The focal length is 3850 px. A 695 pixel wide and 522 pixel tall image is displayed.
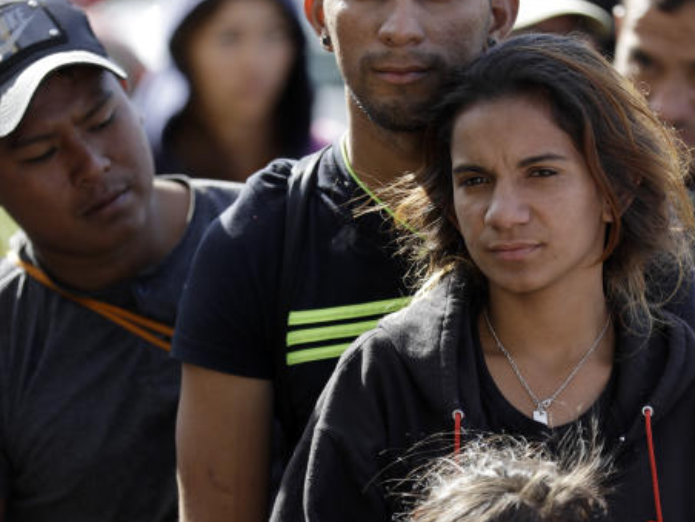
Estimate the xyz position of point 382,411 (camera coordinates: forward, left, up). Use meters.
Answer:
(6.10, -0.05, -0.24)

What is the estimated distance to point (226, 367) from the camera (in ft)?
21.7

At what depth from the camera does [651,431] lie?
19.7 ft

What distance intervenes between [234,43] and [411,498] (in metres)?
5.83

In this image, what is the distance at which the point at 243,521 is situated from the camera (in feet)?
21.9

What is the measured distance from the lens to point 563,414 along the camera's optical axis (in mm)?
6032

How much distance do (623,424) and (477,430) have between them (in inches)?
9.1

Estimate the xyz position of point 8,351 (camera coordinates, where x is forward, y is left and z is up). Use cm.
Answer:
(745, 66, -18)

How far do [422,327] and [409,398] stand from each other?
0.13 meters

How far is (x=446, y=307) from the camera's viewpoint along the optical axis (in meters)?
6.17

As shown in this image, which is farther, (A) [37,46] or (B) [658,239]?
(A) [37,46]

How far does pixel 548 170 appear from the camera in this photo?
243 inches

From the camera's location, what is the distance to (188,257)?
7599 mm

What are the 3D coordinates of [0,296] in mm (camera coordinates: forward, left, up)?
(7607, 686, -70)

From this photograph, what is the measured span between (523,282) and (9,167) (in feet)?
5.84

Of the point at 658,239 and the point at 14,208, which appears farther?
the point at 14,208

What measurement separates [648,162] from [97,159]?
5.19ft

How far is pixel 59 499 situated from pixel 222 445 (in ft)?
2.64

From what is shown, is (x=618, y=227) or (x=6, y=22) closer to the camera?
(x=618, y=227)

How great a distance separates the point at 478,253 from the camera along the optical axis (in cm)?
614

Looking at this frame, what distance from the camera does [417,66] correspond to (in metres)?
6.65
